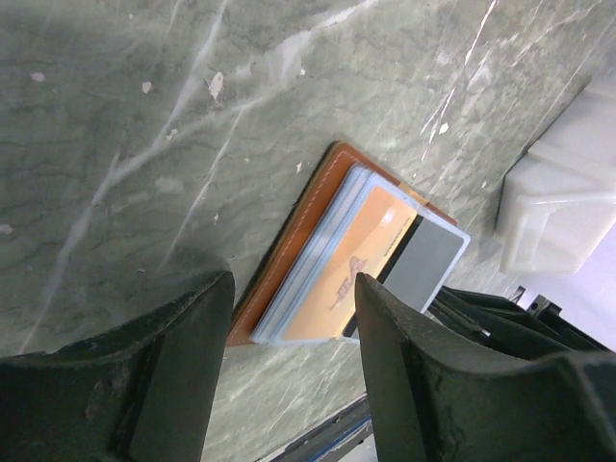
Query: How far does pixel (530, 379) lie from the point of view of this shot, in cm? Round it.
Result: It's about 4 centimetres away.
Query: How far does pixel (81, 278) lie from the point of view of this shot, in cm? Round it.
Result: It's about 11 centimetres away.
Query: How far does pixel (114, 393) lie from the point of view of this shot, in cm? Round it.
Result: It's about 6 centimetres away.
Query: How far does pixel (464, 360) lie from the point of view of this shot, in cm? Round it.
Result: It's about 6 centimetres away.
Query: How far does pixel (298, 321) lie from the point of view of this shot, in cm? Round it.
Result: It's about 18 centimetres away.
